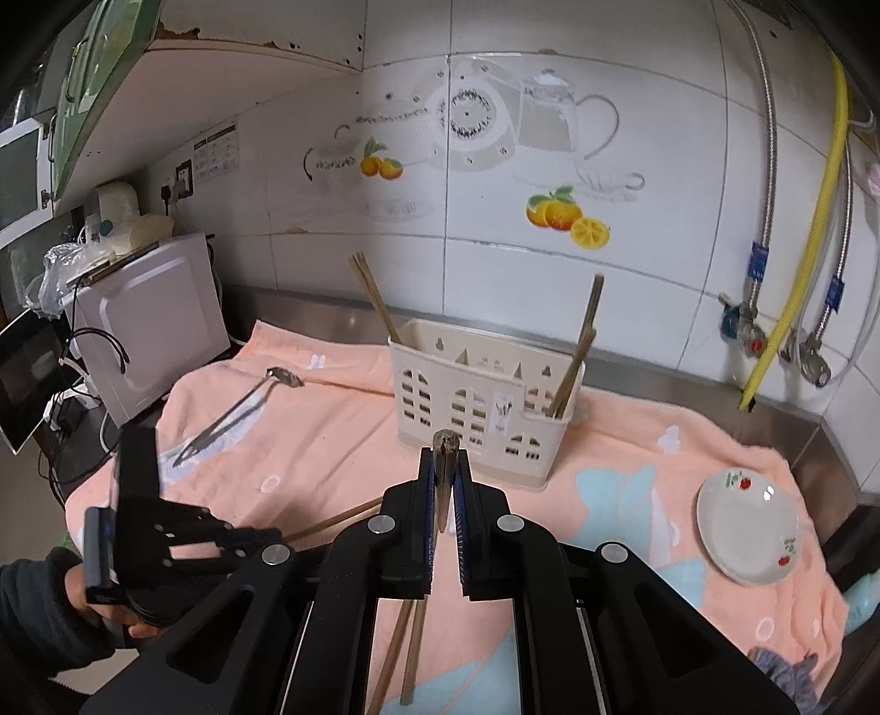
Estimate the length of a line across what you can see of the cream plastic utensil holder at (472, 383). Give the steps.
True size ~ 18.4 cm
Opposite edges: (394, 378), (566, 427)
Size in pixels = sqrt((566 - 394)**2 + (427 - 378)**2) = 179 px
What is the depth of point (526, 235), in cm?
36.4
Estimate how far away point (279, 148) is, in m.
0.408
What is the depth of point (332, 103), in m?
0.344
